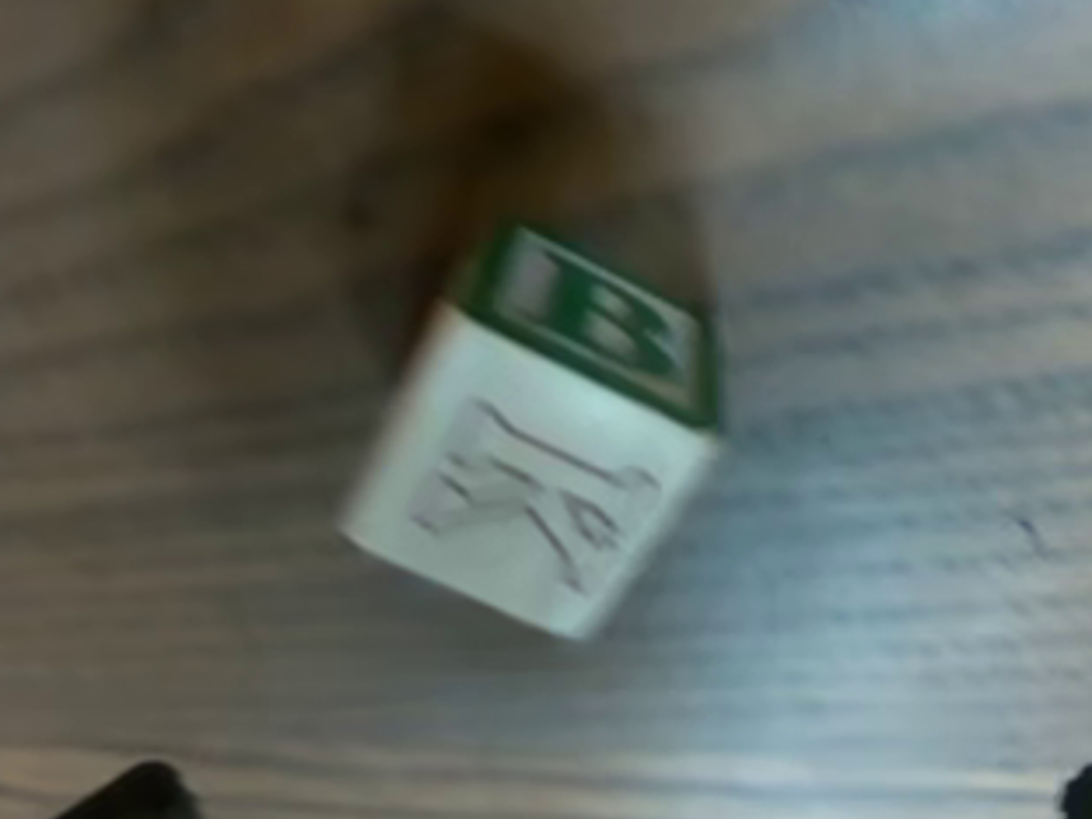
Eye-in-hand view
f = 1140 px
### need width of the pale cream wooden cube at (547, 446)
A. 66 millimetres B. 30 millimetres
B

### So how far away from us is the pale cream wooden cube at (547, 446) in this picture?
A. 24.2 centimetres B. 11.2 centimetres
B

